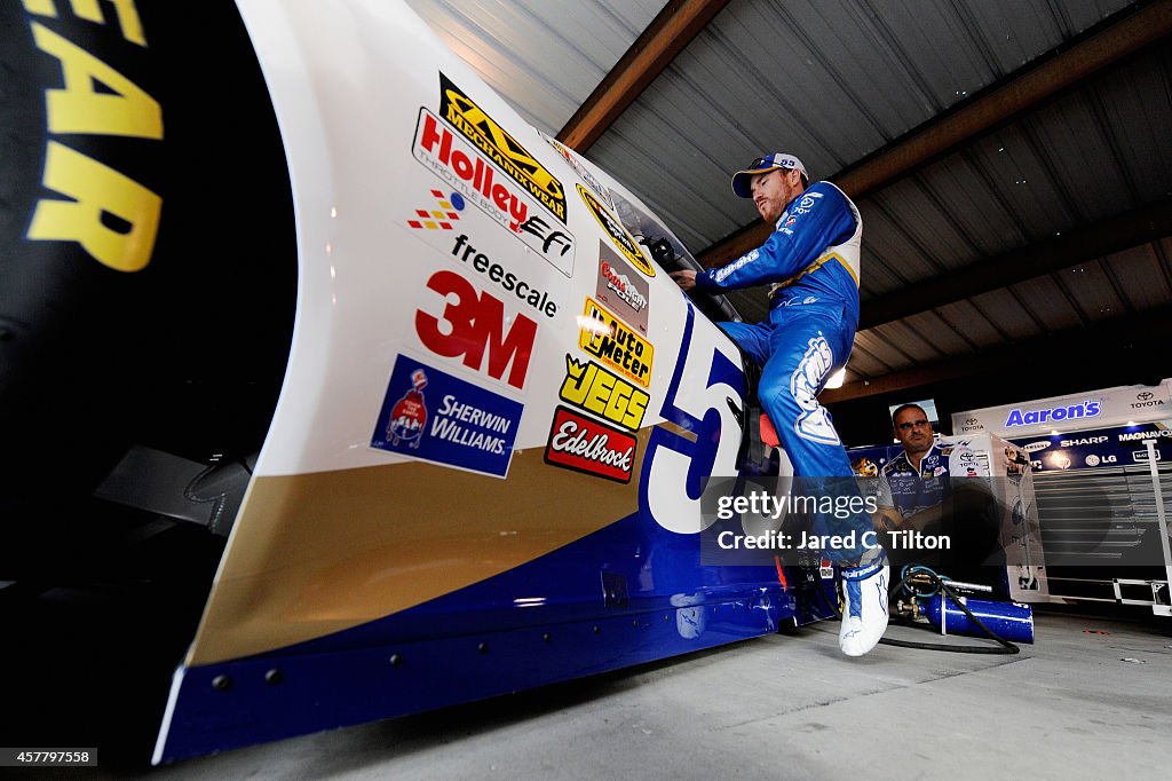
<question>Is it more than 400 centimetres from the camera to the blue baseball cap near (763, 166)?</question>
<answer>no</answer>
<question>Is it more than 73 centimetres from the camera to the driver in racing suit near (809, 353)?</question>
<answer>yes</answer>
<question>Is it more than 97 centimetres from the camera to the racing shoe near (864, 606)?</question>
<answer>yes</answer>
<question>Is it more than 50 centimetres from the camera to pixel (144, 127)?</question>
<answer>yes</answer>
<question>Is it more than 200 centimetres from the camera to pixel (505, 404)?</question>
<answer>no</answer>
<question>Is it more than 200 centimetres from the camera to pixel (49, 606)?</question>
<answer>no</answer>
